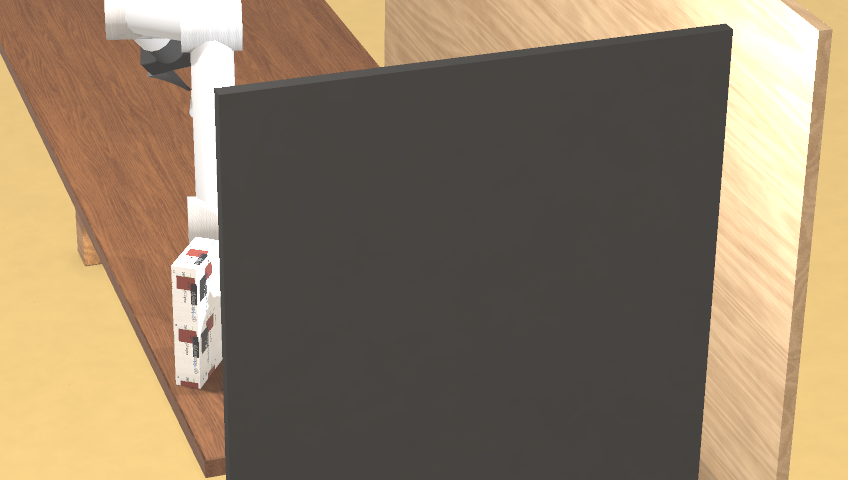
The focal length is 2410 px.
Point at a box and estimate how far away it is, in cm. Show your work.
Position in the image: (197, 312)
Endpoints: (194, 238), (199, 388)
Apparent span = √((199 - 194)² + (388 - 238)²) = 150 px
Actual span ≈ 20.7 cm
Depth = focal length × actual span / apparent span = 2410 × 20.7 / 150 = 332.6 cm
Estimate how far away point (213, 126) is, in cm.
341.7
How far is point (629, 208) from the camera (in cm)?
299.6
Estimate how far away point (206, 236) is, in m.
3.418
